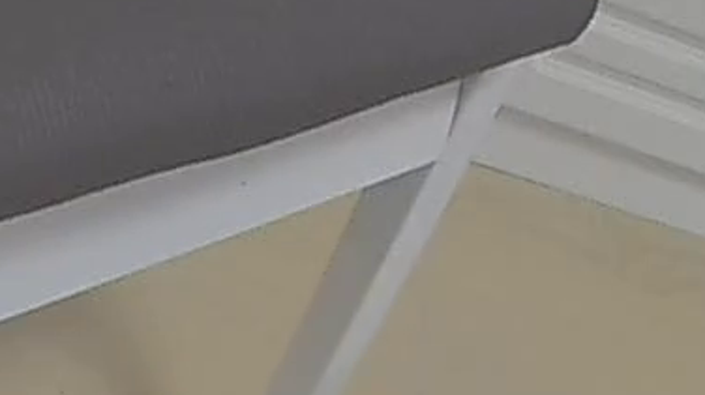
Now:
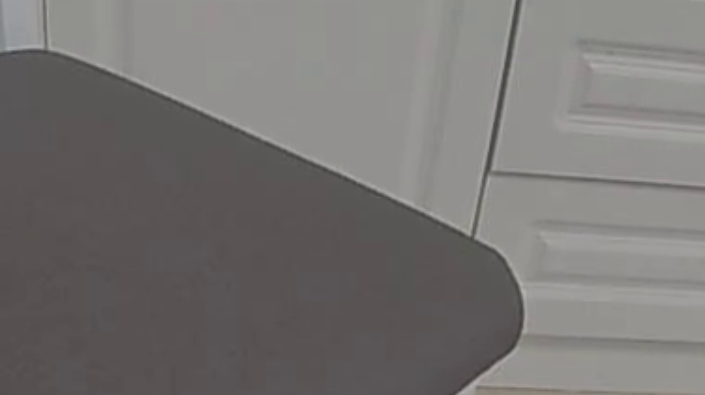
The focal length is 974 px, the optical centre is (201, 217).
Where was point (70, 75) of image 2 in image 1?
out of view
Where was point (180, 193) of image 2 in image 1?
out of view
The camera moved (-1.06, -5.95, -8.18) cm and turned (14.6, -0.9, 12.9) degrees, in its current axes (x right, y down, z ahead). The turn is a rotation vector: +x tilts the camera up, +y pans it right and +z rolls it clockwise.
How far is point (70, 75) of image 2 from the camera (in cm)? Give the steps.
Match in image 1: out of view, so can't triangulate
Depth ≈ 55.7 cm
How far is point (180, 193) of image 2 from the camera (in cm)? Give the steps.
Match in image 1: out of view, so can't triangulate
Depth ≈ 43.7 cm
